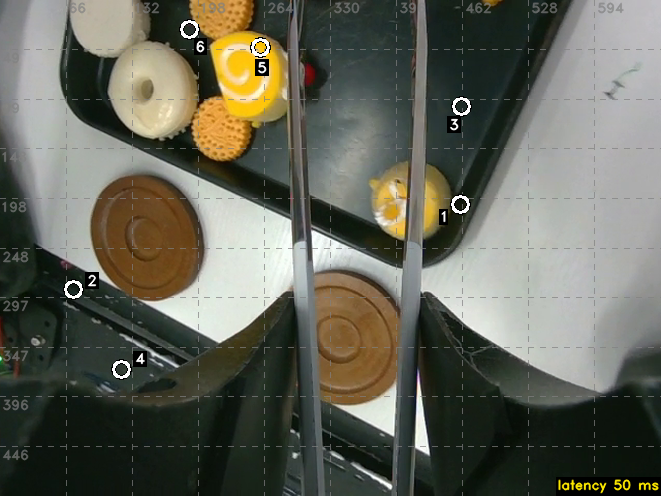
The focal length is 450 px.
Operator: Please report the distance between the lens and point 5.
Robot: 29.9cm.
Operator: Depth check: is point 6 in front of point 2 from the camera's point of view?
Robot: Yes.
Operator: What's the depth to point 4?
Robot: 44.2cm.
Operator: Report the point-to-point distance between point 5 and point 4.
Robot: 32.7cm.
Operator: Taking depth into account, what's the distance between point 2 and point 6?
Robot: 28.0cm.
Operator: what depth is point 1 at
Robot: 29.7cm.
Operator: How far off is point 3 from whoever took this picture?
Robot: 29.4cm.
